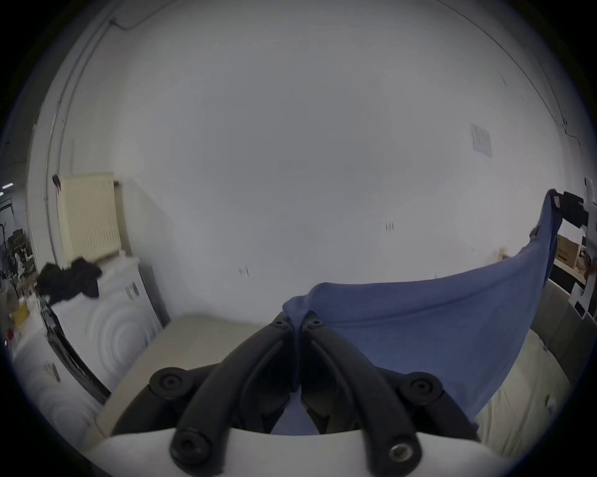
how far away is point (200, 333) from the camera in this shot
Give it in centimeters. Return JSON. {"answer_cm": 66.9}
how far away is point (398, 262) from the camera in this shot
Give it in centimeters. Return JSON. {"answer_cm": 71.6}
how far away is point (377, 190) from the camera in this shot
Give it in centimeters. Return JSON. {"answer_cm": 65.1}
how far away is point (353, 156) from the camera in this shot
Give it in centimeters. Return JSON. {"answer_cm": 62.4}
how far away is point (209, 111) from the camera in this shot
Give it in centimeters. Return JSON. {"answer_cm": 59.0}
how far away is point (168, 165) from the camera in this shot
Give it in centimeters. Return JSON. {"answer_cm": 66.3}
